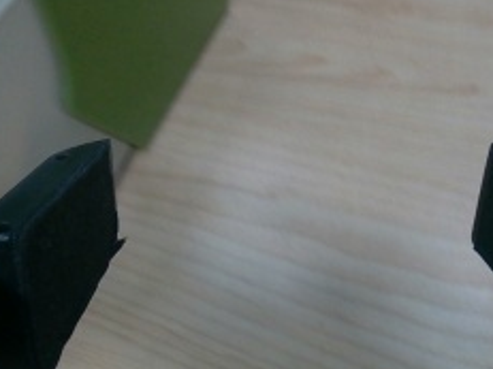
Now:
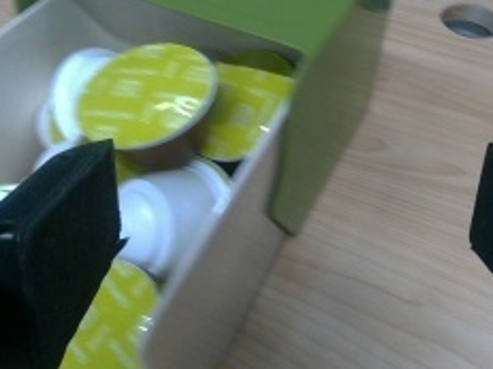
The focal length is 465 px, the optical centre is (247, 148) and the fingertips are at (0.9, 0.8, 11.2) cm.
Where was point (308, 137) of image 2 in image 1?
[102, 21]
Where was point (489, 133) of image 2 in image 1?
[354, 21]
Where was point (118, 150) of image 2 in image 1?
out of view
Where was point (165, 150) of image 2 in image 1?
out of view
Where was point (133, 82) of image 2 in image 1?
out of view
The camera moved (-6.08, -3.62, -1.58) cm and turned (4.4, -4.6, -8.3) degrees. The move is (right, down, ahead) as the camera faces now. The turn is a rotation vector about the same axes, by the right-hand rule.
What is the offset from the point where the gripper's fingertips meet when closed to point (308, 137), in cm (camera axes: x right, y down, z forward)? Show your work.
In image 1: (102, 21)
Lens distortion: small
Without the rotation = (102, 21) rotated by (-4.4, 4.6, 8.3) degrees = (161, 45)
Parallax in x = 161 - 308 = -147 px
Pixels from centre = 161 - 247 = -86 px
Depth = (focal length × move right - pixels from centre × move ahead) / parallax = (465 × (-6.08) - (-86) × (-1.58)) / (-147) = (-2827.2 - 135.88) / (-147) = -2963.08 / (-147) = 20.2 cm
Right of the camera = (x - centre x) × depth / focal length = (308 - 247) × 20.2 / 465 = 2.6 cm
Down from the camera = (y - centre y) × depth / focal length = (137 - 148) × 20.2 / 465 = -0.5 cm
Offset = (right, down, depth) - fingertips = (2.6, -0.5, 20.2) - (0.9, 0.8, 11.2) = (1.7, -1.3, 9.0) cm
Between the fingers? no
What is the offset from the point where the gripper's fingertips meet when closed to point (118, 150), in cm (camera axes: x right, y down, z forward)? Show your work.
In image 1: out of view, so can't triangulate
Depth ≈ 16.0 cm
Right of the camera = (x - centre x) × depth / focal length = (118 - 247) × 16.0 / 465 = -4.4 cm
Down from the camera = (y - centre y) × depth / focal length = (150 - 148) × 16.0 / 465 = 0.1 cm
Offset = (right, down, depth) - fingertips = (-4.4, 0.1, 16.0) - (0.9, 0.8, 11.2) = (-5.3, -0.7, 4.8) cm
Between the fingers? no
